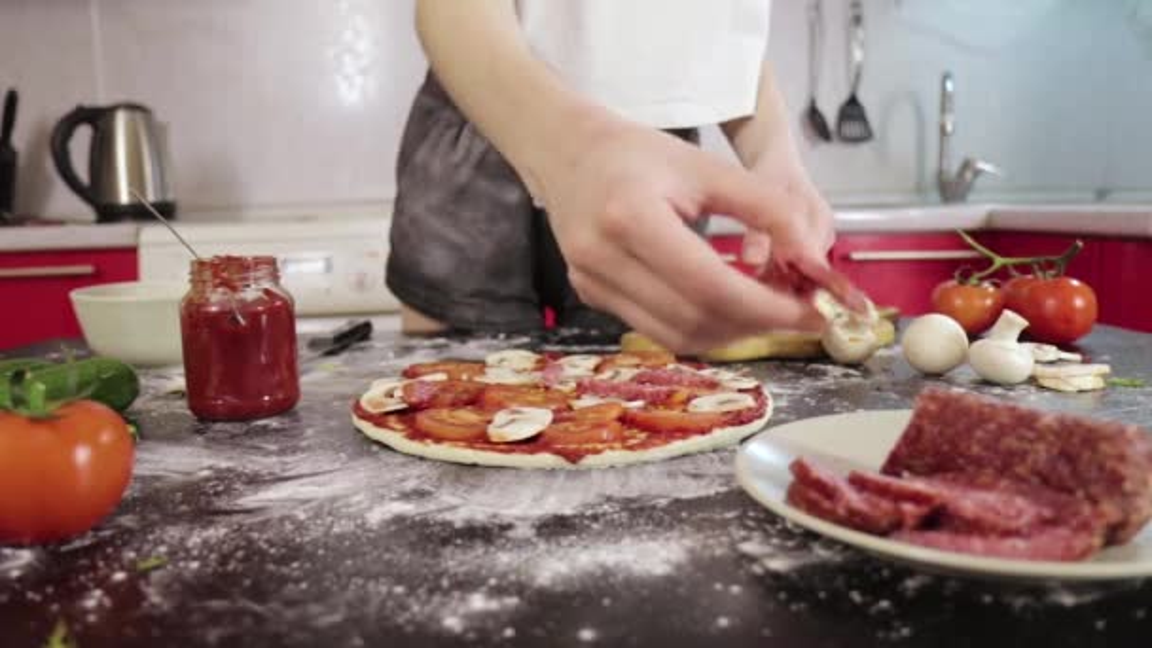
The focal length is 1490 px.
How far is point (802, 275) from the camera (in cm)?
88.0
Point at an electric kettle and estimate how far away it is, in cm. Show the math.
Position in the image: (116, 162)
Opposite edges: (72, 110), (169, 216)
Apparent size = √((169 - 72)² + (216 - 110)²) = 144 px
Real size ≈ 22.0 cm
Depth = focal length × real size / apparent size = 1490 × 22.0 / 144 = 227.6 cm
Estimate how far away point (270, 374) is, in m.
1.11
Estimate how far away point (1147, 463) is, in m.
0.79
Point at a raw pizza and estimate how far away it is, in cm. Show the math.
Position in the image: (561, 410)
Opposite edges: (353, 414), (770, 406)
Apparent size = √((770 - 353)² + (414 - 406)²) = 417 px
Real size ≈ 30.1 cm
Depth = focal length × real size / apparent size = 1490 × 30.1 / 417 = 107.6 cm
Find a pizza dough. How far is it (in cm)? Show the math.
Position in the image: (558, 461)
Opposite edges: (360, 431), (766, 423)
Apparent size = √((766 - 360)² + (431 - 423)²) = 406 px
Real size ≈ 27.4 cm
Depth = focal length × real size / apparent size = 1490 × 27.4 / 406 = 100.6 cm
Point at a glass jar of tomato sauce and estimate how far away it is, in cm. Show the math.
Position in the image: (239, 340)
Opposite edges: (232, 256), (245, 419)
Apparent size = √((245 - 232)² + (419 - 256)²) = 164 px
Real size ≈ 12.0 cm
Depth = focal length × real size / apparent size = 1490 × 12.0 / 164 = 109.0 cm
